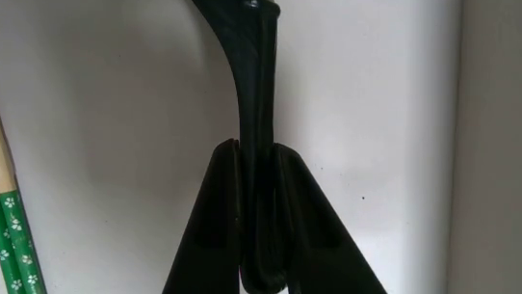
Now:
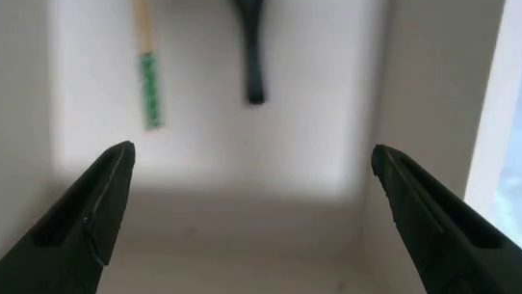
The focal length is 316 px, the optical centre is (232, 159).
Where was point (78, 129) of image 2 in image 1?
out of view
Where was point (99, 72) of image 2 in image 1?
out of view
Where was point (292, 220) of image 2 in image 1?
out of view
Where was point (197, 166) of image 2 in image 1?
out of view
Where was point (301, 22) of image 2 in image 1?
[307, 99]
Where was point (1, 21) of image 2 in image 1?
out of view
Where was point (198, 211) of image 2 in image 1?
out of view
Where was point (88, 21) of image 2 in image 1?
out of view
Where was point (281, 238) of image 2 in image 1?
out of view
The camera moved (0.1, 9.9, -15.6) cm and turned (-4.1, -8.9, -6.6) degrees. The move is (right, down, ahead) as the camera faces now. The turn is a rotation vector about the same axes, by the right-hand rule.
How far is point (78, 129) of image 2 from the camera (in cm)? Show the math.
Same point in image 1: out of view, so can't triangulate
Depth by eye: about 33.1 cm
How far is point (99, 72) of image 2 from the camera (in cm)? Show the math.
Same point in image 1: out of view, so can't triangulate
Depth by eye: about 32.4 cm
